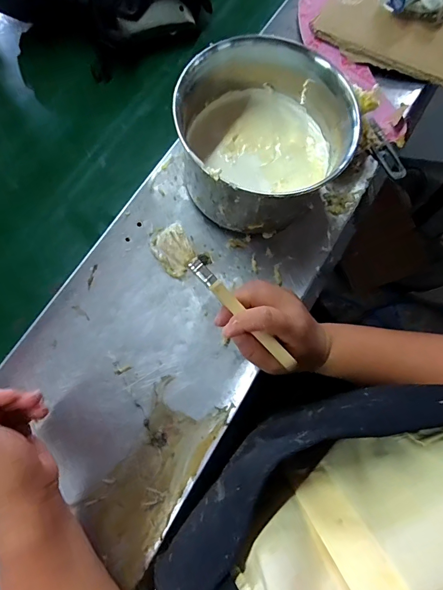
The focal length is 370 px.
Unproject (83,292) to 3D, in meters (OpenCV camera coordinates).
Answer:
(-0.149, -0.002, 0.401)

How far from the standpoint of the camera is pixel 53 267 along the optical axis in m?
0.482

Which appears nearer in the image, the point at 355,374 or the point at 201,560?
the point at 201,560

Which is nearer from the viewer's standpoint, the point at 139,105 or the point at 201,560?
the point at 201,560

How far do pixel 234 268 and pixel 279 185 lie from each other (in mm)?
105

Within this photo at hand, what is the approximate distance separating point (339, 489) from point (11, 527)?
231 millimetres

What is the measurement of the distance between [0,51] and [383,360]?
2.317 feet

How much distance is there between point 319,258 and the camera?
426 mm

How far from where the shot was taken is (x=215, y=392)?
1.262ft

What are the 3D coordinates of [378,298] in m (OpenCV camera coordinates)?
(0.498, 0.010, 1.183)

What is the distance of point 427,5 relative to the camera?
50.7 centimetres

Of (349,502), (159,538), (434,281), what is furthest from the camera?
(434,281)

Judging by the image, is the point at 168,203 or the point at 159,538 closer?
the point at 159,538

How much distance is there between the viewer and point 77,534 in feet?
0.998

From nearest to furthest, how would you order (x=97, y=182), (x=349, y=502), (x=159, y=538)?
(x=349, y=502), (x=159, y=538), (x=97, y=182)

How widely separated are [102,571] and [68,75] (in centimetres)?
63.6

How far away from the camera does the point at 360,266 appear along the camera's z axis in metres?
1.187

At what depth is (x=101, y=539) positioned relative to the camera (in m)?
0.352

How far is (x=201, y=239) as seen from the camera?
0.438 metres

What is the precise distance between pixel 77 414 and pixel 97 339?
0.079 m

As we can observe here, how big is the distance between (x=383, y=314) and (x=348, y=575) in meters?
1.090

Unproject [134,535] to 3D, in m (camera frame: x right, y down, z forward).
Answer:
(-0.082, 0.227, 0.350)

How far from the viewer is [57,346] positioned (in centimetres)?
38.8
